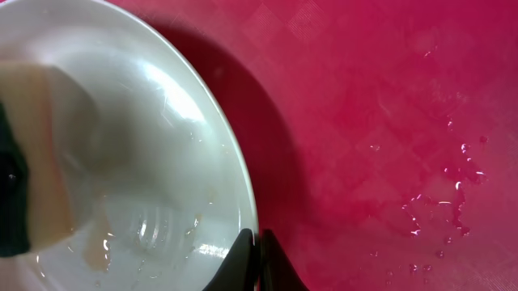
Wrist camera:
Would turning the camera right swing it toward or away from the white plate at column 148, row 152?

away from

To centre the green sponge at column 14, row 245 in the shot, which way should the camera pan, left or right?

left

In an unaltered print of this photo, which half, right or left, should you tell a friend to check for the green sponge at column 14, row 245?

left

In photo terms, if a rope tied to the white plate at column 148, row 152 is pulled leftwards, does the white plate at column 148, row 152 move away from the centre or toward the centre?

away from the centre

